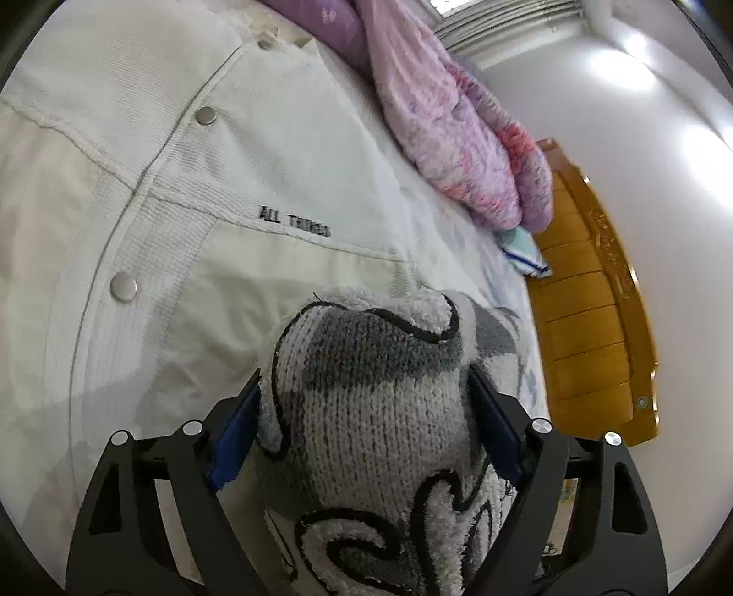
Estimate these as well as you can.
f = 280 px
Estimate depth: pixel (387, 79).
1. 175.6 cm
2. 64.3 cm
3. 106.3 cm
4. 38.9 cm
4

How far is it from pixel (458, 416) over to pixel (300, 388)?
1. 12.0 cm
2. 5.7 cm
2

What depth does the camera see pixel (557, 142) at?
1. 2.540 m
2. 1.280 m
2

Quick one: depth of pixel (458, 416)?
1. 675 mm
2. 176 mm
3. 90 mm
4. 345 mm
3

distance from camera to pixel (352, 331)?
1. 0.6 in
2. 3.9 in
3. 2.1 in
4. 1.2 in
2

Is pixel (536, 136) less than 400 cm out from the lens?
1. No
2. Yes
2

